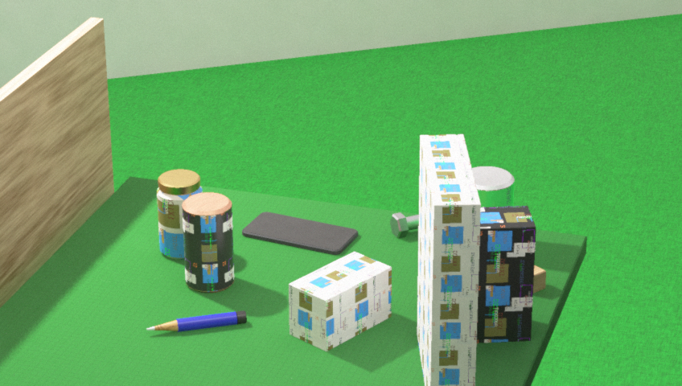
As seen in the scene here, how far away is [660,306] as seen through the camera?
12.278 feet

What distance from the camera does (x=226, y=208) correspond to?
2425 mm

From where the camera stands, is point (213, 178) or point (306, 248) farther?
point (213, 178)

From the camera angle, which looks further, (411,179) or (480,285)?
(411,179)

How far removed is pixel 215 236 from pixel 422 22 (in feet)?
9.030

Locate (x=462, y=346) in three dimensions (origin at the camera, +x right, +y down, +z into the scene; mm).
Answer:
(141, 179, 2142)

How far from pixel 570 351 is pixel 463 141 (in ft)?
4.732

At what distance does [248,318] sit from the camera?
2400 millimetres

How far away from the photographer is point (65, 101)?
262.7cm

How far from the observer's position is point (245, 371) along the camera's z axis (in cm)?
228.0

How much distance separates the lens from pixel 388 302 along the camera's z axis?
7.835ft

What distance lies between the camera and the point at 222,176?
14.188 feet

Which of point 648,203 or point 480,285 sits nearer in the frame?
point 480,285

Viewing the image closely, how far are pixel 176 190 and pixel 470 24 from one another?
2.744m

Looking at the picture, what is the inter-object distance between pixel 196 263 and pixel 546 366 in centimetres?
125.7

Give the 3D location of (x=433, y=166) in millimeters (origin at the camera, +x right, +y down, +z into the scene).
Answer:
(108, -32, 2157)

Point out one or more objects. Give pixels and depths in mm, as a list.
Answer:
- box [506,274]: 2300 mm

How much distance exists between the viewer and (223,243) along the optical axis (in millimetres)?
2438
